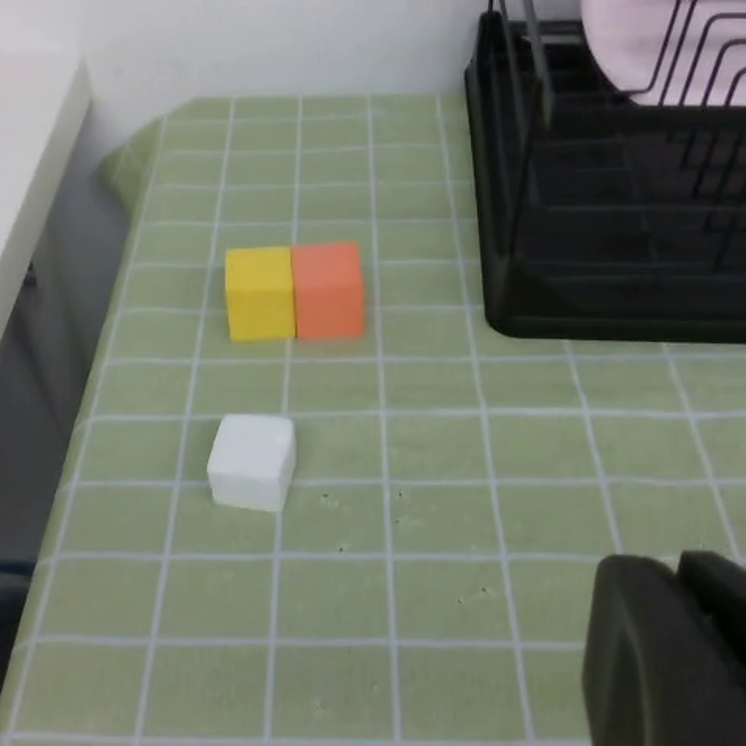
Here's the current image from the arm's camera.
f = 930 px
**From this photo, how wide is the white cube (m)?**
0.040 m.

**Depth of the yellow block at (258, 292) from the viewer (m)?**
0.491 m.

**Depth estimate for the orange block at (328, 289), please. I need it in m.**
0.490 m.

